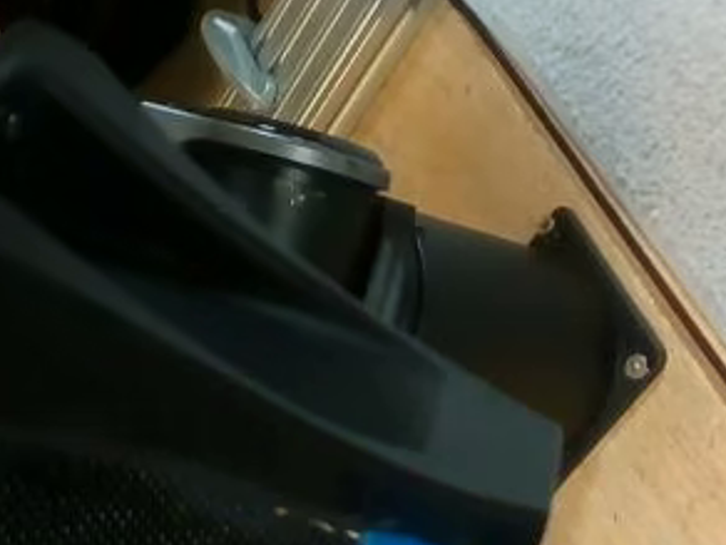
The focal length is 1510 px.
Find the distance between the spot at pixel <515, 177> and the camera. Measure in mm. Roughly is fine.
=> 556
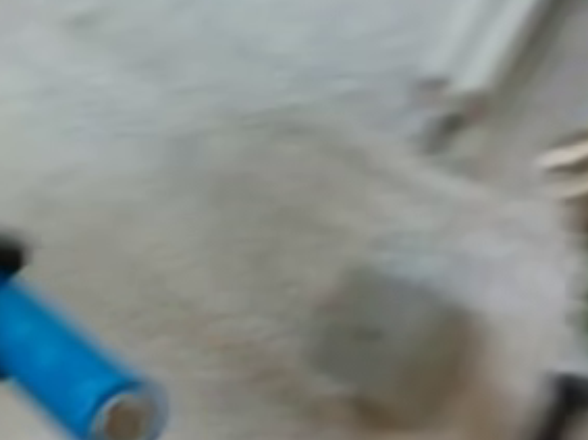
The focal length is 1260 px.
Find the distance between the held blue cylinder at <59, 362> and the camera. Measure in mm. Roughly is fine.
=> 235
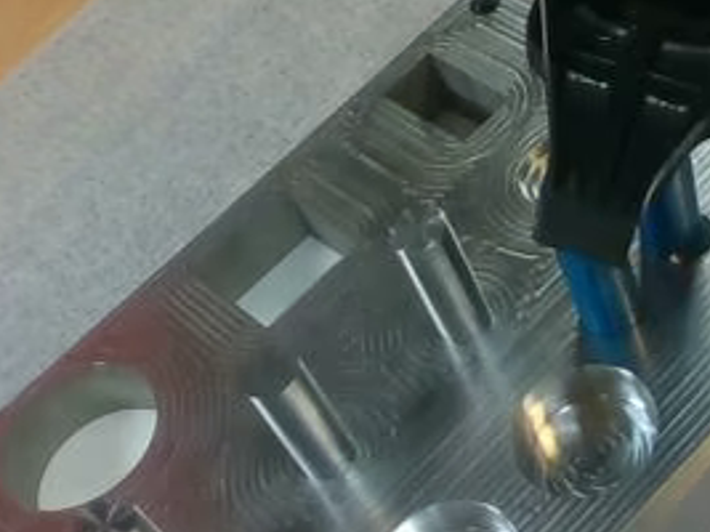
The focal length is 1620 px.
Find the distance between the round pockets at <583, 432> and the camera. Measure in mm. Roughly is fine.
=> 408
